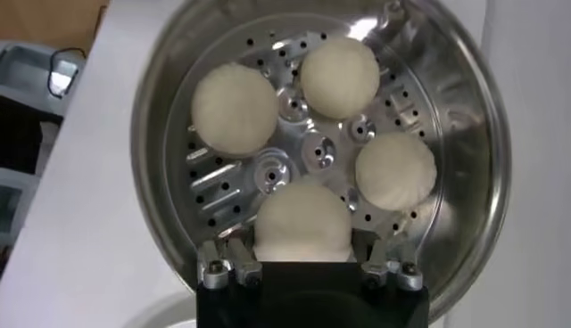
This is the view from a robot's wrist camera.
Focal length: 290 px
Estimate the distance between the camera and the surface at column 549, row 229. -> Depth: 0.501 m.
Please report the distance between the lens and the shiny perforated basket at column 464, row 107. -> Around 0.257 m.
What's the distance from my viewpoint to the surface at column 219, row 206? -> 0.255 m from the camera.
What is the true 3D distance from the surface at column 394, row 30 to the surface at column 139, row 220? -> I'd say 0.370 m.
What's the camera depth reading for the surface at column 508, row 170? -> That's 0.237 m.
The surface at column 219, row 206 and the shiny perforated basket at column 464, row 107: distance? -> About 0.233 m.
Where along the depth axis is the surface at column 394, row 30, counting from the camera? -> Maybe 0.274 m.
